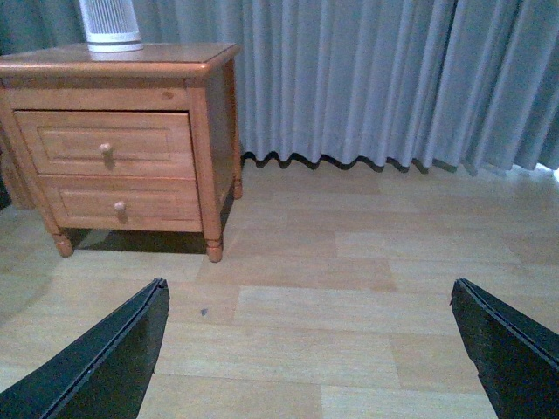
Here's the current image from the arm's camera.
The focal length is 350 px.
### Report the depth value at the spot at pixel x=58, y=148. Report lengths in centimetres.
74.1 centimetres

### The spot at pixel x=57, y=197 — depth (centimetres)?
79.5 centimetres

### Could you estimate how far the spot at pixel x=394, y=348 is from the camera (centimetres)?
71.0 centimetres

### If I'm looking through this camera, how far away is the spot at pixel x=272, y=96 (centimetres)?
118.4 centimetres

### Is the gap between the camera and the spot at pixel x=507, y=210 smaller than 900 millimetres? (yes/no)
no

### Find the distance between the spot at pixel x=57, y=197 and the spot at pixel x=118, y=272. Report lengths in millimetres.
232 millimetres

